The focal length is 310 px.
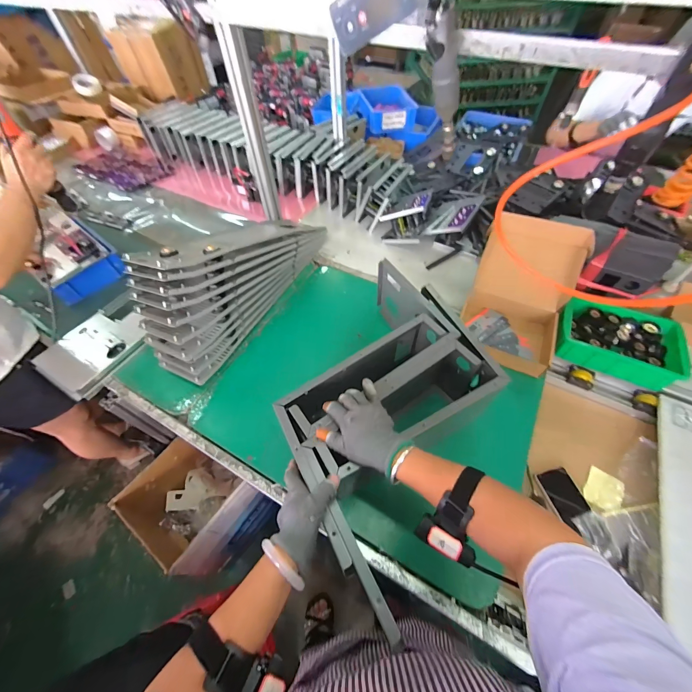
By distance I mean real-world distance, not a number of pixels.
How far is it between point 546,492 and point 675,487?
259 millimetres

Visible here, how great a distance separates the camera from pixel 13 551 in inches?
45.97

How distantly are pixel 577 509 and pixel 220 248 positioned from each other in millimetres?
931

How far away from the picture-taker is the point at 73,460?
1401 millimetres

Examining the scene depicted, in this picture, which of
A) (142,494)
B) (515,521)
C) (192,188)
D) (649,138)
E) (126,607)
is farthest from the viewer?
(192,188)

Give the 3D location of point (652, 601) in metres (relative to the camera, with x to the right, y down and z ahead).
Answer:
(0.518, 0.432, 0.517)

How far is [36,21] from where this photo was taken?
5.246 feet

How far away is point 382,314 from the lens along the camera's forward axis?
2.778ft

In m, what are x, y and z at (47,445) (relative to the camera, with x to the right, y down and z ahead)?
(-1.253, 0.416, 1.286)

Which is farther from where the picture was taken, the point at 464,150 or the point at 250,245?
the point at 464,150

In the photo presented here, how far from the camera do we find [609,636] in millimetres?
206

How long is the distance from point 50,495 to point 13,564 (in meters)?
0.23

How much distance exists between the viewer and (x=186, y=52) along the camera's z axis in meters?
1.53

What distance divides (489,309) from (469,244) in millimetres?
300

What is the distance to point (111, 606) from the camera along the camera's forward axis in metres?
1.04

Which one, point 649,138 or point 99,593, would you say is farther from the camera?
point 99,593

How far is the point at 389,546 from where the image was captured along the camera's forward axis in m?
0.56

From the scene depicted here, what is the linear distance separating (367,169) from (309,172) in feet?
0.77

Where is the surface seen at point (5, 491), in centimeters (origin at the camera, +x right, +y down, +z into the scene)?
(-135.4, 57.8, 121.6)

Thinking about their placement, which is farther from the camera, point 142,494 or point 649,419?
point 142,494

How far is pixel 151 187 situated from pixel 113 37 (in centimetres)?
81.0

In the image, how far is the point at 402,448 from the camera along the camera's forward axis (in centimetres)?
41.8

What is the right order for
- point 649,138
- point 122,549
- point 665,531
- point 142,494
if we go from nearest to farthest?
1. point 649,138
2. point 665,531
3. point 142,494
4. point 122,549
